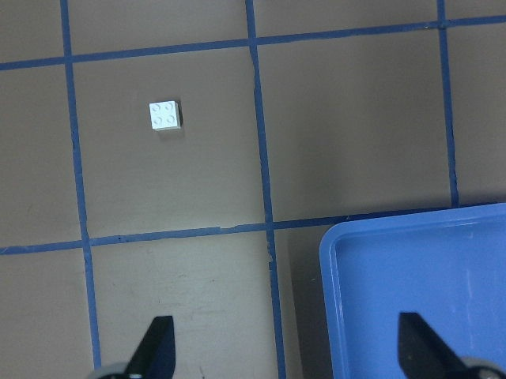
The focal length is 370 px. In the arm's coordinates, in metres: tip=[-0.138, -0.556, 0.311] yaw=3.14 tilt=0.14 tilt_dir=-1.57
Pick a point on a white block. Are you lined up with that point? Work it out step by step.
White block: pixel (164, 112)
Going straight down, the gripper lands at: (267, 242)
Gap right in the image ≈ -0.125 m
Gap up in the image ≈ 0.167 m
Image right, in the arm's axes = (cos(yaw), sin(yaw)) = (cos(3.14), sin(3.14)) = (-1.000, 0.002)
Image up, in the arm's axes = (-sin(yaw), cos(yaw)) = (-0.002, -1.000)
Move = gap right × image right + gap up × image up = -0.125 × (-1.000, 0.002) + 0.167 × (-0.002, -1.000) = (0.125, -0.167) m
Target = tip + move = (-0.138, -0.556) + (0.125, -0.167) = (-0.013, -0.723) m
Length of the move = √(0.125² + (-0.167)²) = 0.209 m
Lined up (within 0.02 m)? 0.209 ≥ 0.02, so no
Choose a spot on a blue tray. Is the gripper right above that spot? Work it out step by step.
Blue tray: pixel (435, 264)
Going straight down, the gripper lands at: (267, 242)
Gap right in the image ≈ 0.215 m
Gap up in the image ≈ -0.035 m
Image right, in the arm's axes = (cos(yaw), sin(yaw)) = (cos(3.14), sin(3.14)) = (-1.000, 0.002)
Image up, in the arm's axes = (-sin(yaw), cos(yaw)) = (-0.002, -1.000)
Move = gap right × image right + gap up × image up = 0.215 × (-1.000, 0.002) + (-0.035) × (-0.002, -1.000) = (-0.215, 0.035) m
Target = tip + move = (-0.138, -0.556) + (-0.215, 0.035) = (-0.353, -0.521) m
Length of the move = √((-0.215)² + 0.035²) = 0.218 m
Lined up (within 0.02 m)? 0.218 ≥ 0.02, so no
